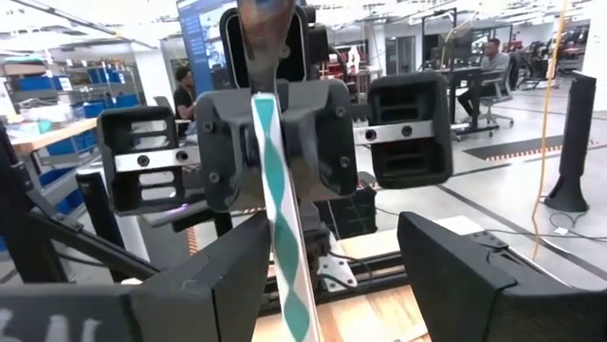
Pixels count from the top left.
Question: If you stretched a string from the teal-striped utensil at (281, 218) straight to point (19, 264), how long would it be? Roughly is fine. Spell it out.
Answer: four hundred eighty-six millimetres

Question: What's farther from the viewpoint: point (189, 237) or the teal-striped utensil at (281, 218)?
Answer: point (189, 237)

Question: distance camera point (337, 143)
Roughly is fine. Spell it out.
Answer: one hundred forty-nine millimetres

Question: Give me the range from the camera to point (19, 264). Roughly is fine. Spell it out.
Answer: four hundred millimetres

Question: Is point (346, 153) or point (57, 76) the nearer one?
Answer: point (346, 153)

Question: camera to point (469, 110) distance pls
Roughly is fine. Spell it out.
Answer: four thousand one hundred forty-six millimetres

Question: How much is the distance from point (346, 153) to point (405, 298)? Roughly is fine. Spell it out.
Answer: four hundred thirty-four millimetres

